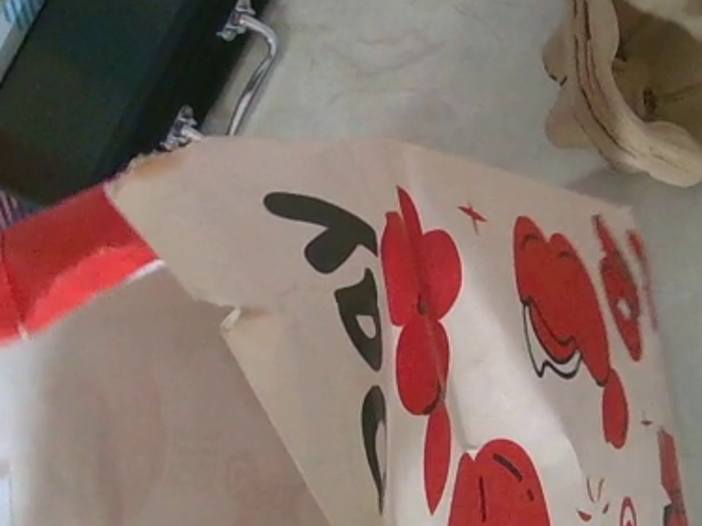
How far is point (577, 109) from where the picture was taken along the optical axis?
0.337m

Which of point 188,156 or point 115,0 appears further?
point 115,0

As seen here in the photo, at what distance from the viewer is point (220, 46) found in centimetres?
57.1

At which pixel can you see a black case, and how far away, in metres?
[132,21], 0.574 metres

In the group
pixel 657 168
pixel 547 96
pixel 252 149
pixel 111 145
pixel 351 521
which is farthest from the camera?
pixel 111 145

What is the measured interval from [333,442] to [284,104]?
0.493 metres

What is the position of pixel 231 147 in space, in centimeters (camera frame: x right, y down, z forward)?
(-1.6, -1.5, 10.0)

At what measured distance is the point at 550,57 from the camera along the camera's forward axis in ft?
1.262

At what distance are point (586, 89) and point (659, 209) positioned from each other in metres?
0.095

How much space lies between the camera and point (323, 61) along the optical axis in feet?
1.808

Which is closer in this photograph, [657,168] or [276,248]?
[276,248]

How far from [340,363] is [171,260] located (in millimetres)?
24

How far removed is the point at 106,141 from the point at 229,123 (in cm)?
9.3

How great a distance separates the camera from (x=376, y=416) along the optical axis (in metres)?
0.093

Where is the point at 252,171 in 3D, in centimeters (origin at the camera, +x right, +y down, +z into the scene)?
(-1.3, -1.2, 10.0)

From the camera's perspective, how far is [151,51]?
548 mm

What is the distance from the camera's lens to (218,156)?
0.097 metres

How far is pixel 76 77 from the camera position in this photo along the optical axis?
58.7cm
